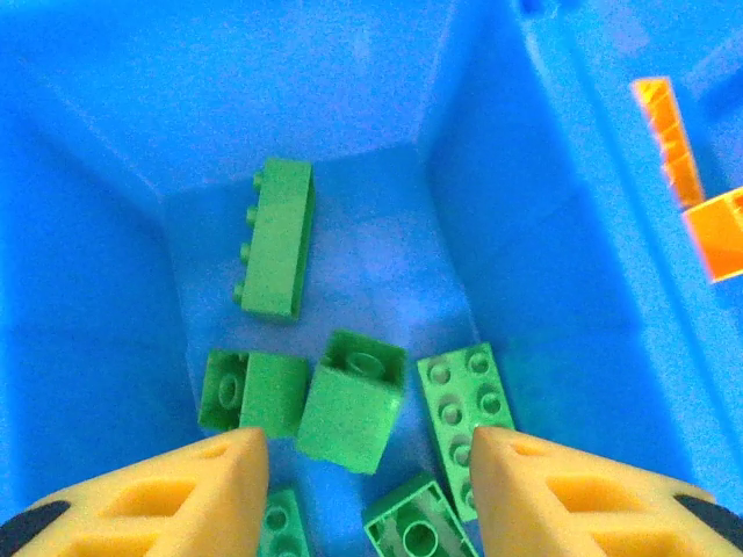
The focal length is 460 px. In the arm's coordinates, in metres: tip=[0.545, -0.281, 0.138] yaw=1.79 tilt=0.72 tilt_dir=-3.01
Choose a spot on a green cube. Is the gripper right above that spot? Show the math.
Green cube: pixel (351, 400)
Going straight down, the gripper lands at: (352, 432)
Gap right in the picture ≈ -0.001 m
Gap up in the picture ≈ 0.010 m
Picture right, in the arm's axes = (cos(yaw), sin(yaw)) = (cos(1.79), sin(1.79)) = (-0.217, 0.976)
Picture up, in the arm's axes = (-sin(yaw), cos(yaw)) = (-0.976, -0.217)
Move = gap right · picture right + gap up · picture up = -0.001 · (-0.217, 0.976) + 0.010 · (-0.976, -0.217) = (-0.010, -0.003) m
New position = tip + move = (0.545, -0.281) + (-0.010, -0.003) = (0.535, -0.284) m
Distance to move = √((-0.010)² + (-0.003)²) = 0.010 m
Lined up (within 0.02 m)? 0.010 < 0.02, so yes
